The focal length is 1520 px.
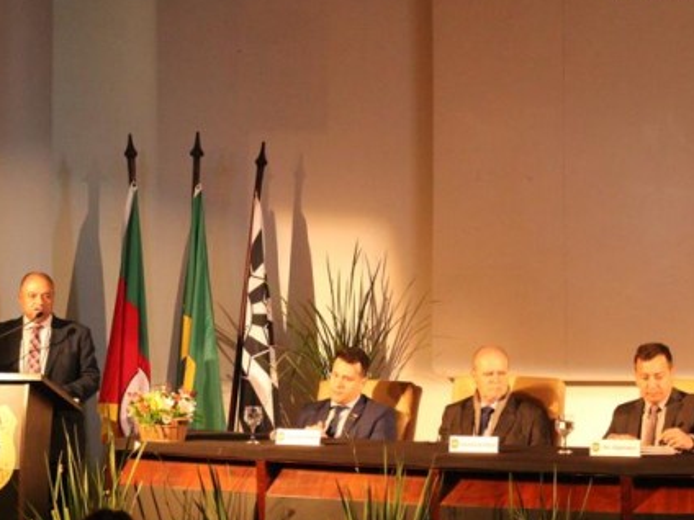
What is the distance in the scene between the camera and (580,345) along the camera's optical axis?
712 centimetres

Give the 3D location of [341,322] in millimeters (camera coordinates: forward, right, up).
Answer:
(7461, -27, -310)

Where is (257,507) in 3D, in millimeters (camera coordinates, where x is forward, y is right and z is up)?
(4906, -287, -800)

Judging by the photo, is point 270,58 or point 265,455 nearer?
point 265,455

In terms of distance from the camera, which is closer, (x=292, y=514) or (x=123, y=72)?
(x=292, y=514)

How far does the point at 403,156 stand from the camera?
7577 millimetres

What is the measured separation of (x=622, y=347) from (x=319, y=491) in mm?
2670

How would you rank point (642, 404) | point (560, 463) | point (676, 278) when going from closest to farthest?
point (560, 463) → point (642, 404) → point (676, 278)

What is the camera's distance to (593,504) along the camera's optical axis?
444cm

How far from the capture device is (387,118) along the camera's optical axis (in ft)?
24.9

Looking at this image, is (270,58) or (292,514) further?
(270,58)

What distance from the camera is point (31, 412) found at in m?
5.92

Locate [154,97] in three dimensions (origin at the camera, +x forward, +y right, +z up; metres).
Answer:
(7.87, -0.98, 0.83)

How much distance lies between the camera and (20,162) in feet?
24.8

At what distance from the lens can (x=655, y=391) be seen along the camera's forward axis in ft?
18.6

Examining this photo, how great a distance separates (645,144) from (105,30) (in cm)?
285

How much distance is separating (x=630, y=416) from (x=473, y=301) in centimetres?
162

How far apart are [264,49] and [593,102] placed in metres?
1.71

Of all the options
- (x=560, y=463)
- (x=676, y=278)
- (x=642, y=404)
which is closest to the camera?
(x=560, y=463)

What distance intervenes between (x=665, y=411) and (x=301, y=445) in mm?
1534

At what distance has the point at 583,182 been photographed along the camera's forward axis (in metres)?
7.17

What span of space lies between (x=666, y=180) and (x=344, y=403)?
2.11 metres

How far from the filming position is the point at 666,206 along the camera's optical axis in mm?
7060
